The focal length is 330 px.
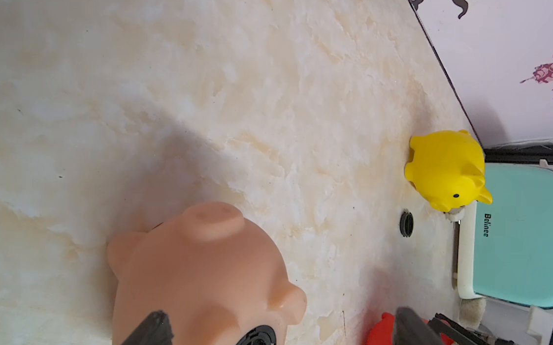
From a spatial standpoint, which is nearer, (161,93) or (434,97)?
(161,93)

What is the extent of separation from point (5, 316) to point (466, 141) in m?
0.547

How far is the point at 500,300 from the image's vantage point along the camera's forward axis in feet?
2.165

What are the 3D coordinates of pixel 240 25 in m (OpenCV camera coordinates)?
(-0.032, -0.125, 0.288)

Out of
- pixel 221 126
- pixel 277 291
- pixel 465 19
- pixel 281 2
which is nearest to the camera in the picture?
pixel 277 291

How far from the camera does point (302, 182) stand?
0.360 metres

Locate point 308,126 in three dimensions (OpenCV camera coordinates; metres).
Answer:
(0.035, -0.049, 0.360)

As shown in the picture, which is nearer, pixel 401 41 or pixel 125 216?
pixel 125 216

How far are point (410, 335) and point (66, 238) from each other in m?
0.200

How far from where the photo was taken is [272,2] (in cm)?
31.5

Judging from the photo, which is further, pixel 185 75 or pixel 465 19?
pixel 465 19

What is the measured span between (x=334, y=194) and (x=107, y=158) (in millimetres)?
259

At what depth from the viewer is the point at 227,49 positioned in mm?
280

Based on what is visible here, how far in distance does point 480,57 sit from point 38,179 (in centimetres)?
76.8

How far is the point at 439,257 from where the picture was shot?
64.8 cm

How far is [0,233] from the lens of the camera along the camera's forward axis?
0.183m

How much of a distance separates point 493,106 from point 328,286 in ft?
2.188

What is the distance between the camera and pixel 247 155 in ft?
0.995

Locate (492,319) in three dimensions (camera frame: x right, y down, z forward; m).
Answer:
(0.464, 0.293, 0.736)

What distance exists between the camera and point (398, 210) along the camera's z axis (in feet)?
1.722

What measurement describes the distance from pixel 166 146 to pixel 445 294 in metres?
0.648

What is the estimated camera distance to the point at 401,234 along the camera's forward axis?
1.740ft

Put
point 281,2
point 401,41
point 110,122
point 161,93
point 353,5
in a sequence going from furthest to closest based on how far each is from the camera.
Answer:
point 401,41, point 353,5, point 281,2, point 161,93, point 110,122
